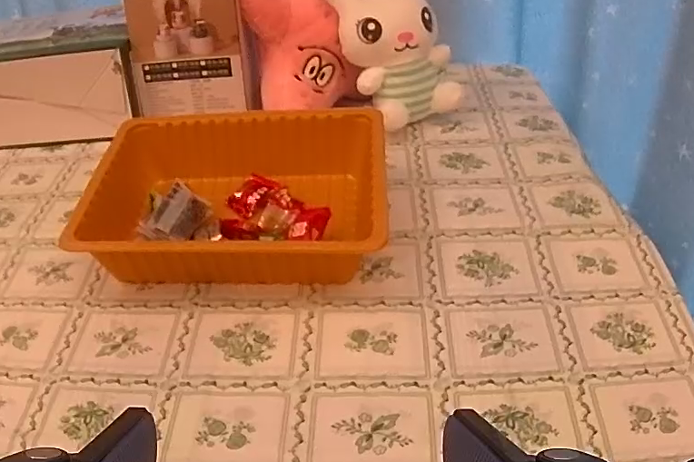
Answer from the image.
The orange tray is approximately 27.4 centimetres in width.
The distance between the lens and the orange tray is 69.2 centimetres.
